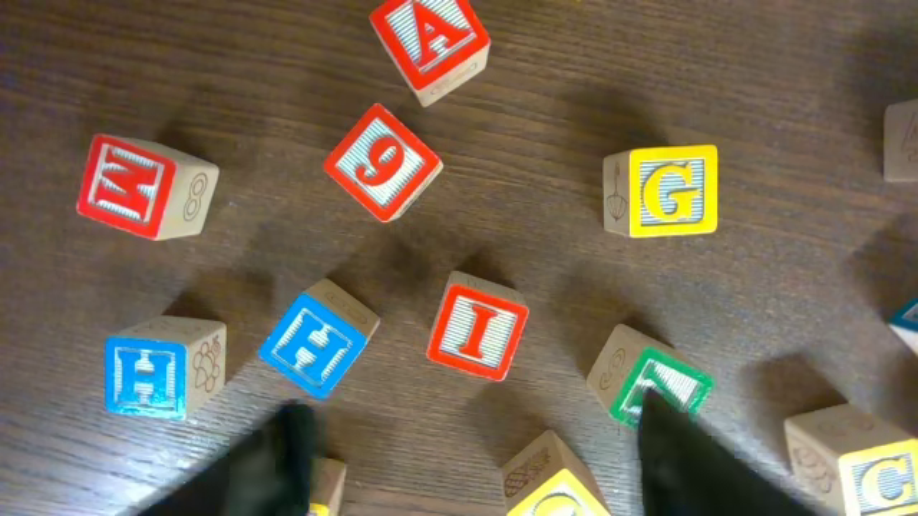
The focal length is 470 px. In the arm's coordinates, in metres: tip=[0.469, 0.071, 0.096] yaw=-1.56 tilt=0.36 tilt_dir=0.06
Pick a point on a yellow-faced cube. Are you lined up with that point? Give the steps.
Yellow-faced cube: at (657, 179)
Going straight down, the gripper lands at: (460, 332)
Error right in the image: about 0.069 m
Error up in the image: about 0.055 m
Image right, in the arm's axes = (cos(yaw), sin(yaw)) = (cos(-1.56), sin(-1.56)) = (0.011, -1.000)
Image up, in the arm's axes = (-sin(yaw), cos(yaw)) = (1.000, 0.011)
Move = error right * image right + error up * image up = 0.069 * (0.011, -1.000) + 0.055 * (1.000, 0.011) = (0.056, -0.068) m
New position = tip + move = (0.469, 0.071) + (0.056, -0.068) = (0.525, 0.003) m
Distance to move = sqrt(0.056^2 + (-0.068)^2) = 0.088 m
Lined up (within 0.02 m)? 0.088 >= 0.02, so no
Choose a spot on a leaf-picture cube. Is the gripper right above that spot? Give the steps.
Leaf-picture cube: at (639, 364)
Going straight down, the gripper lands at: (460, 332)
Error right in the image: about 0.066 m
Error up in the image: about -0.012 m
Image right, in the arm's axes = (cos(yaw), sin(yaw)) = (cos(-1.56), sin(-1.56)) = (0.011, -1.000)
Image up, in the arm's axes = (-sin(yaw), cos(yaw)) = (1.000, 0.011)
Move = error right * image right + error up * image up = 0.066 * (0.011, -1.000) + (-0.012) * (1.000, 0.011) = (-0.011, -0.066) m
New position = tip + move = (0.469, 0.071) + (-0.011, -0.066) = (0.458, 0.005) m
Distance to move = sqrt((-0.011)^2 + (-0.066)^2) = 0.067 m
Lined up (within 0.02 m)? 0.067 >= 0.02, so no
